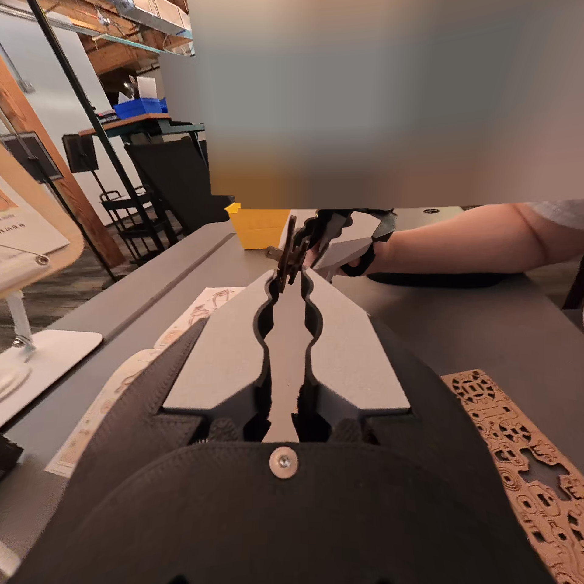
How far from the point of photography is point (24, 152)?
174.6cm

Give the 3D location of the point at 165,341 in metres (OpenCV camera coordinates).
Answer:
(-0.178, 0.069, 0.343)

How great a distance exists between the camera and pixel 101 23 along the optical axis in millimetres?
3645

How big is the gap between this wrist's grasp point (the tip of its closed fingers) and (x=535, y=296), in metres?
0.34

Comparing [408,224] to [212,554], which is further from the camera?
[408,224]

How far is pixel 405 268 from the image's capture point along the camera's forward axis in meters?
0.33

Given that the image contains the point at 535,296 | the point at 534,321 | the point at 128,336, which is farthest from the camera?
the point at 128,336

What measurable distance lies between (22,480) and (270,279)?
30.2 centimetres

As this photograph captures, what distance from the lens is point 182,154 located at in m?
1.05

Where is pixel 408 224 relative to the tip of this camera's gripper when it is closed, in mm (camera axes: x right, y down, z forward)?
(266, -138, 402)

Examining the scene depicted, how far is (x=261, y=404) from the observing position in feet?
0.24

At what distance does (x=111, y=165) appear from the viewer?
4281mm

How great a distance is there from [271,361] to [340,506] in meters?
0.25

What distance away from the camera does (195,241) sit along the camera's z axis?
717mm

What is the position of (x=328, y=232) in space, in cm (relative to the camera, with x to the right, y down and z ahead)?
(3.6, -5.8, 24.1)

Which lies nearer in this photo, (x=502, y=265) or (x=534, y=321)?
(x=534, y=321)

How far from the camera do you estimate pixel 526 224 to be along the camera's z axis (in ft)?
0.98

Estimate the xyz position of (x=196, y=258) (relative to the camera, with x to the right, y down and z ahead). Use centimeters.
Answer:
(-23.5, -8.3, 60.2)

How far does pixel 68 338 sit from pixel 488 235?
0.62 metres

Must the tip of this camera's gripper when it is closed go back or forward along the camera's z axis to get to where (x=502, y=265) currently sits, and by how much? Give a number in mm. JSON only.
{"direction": "forward", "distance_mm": 165}

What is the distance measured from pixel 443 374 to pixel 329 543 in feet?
0.80

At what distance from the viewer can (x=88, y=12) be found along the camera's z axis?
372.3 centimetres

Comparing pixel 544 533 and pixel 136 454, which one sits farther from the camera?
pixel 544 533

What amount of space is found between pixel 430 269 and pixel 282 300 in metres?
0.21

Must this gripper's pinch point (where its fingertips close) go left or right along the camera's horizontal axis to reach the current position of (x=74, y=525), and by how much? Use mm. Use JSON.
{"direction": "left", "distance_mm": 40}

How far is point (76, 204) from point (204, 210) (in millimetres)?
2215

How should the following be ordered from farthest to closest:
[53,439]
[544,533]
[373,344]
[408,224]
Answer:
[408,224] > [53,439] > [544,533] > [373,344]
